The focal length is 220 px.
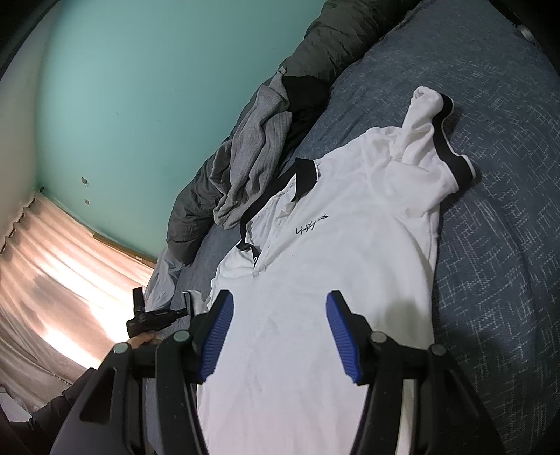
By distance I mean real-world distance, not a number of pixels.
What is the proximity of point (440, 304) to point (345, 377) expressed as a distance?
0.315 ft

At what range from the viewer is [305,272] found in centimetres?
26.1

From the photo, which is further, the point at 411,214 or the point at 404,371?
the point at 411,214

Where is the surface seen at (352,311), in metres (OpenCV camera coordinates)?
(0.065, 0.066, 0.176)

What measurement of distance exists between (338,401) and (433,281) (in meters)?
0.123

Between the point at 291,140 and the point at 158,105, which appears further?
the point at 158,105

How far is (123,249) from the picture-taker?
1774mm

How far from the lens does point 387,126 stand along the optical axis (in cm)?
24.9

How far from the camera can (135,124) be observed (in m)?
0.941

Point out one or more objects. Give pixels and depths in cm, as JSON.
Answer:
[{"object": "white polo shirt", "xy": [332, 280], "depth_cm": 21.7}]

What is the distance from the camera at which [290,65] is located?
576 mm

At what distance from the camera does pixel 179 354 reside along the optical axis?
0.218 ft

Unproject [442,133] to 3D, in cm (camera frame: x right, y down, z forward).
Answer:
(16.8, -10.9, 15.4)

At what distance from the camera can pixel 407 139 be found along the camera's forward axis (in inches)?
6.60

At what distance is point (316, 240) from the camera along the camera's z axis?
0.889 ft

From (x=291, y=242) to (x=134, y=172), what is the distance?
143.0cm

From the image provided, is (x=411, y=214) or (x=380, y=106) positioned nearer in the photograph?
(x=411, y=214)

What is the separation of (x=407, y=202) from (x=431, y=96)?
11.8 cm
